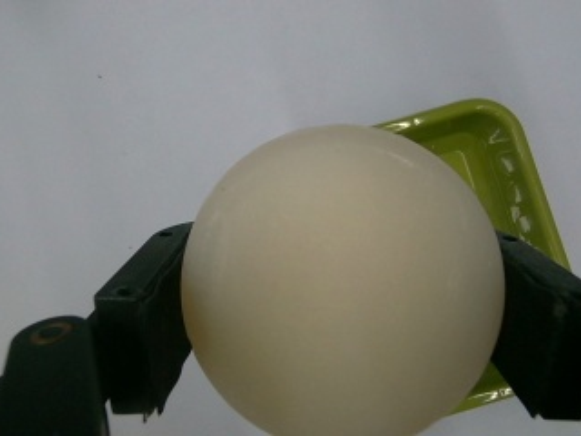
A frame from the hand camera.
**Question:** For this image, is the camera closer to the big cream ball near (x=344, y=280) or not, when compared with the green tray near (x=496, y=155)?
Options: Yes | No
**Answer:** Yes

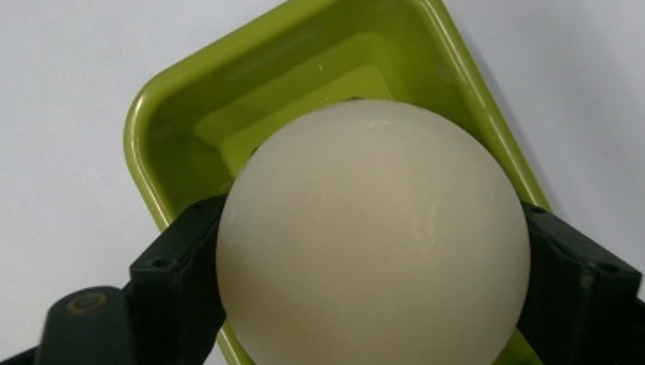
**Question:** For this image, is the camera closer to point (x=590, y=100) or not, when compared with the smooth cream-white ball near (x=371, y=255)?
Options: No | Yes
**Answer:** No

